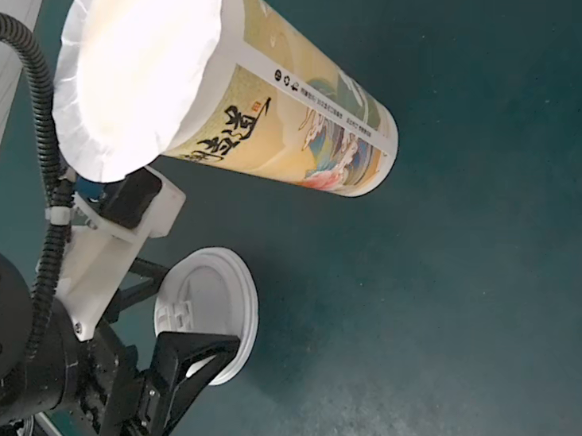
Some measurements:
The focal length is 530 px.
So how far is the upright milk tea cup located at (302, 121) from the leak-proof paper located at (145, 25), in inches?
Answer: 3.1 inches
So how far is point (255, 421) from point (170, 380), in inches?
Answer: 3.2 inches
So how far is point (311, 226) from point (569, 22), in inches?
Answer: 7.1 inches
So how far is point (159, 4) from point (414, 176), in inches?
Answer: 7.1 inches
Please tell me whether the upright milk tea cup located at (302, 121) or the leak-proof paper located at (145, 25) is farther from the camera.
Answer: the upright milk tea cup
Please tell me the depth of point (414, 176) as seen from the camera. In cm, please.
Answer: 32.2 centimetres
